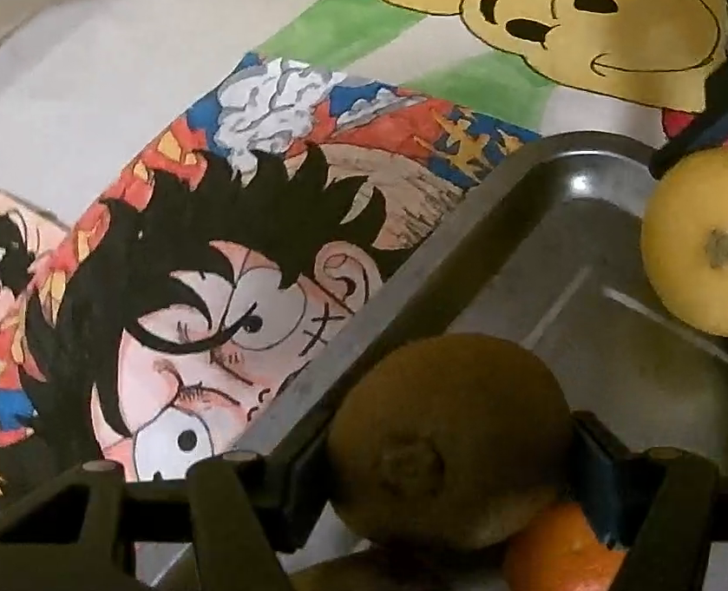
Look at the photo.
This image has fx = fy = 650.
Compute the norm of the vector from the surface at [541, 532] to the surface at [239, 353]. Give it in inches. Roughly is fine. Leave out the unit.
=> 5
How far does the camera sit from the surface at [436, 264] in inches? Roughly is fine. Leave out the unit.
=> 8
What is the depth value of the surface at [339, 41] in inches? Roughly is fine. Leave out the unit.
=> 12
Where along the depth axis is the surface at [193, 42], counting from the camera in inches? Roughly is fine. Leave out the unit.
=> 13
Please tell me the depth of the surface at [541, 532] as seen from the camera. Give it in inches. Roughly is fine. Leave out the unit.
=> 5
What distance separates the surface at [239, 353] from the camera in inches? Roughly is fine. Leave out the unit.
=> 8
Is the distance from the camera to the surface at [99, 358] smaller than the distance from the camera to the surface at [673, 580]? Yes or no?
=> No
